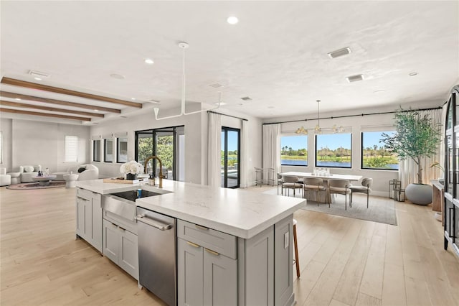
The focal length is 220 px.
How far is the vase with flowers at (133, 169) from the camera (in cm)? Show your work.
Endpoints: (119, 169), (143, 169)
Physical size ≈ 34.7 cm
Size in pixels = 143 - 119 = 24 px
Depth = focal length · physical size / size in pixels = 220 · 34.7 / 24 = 318.1 cm
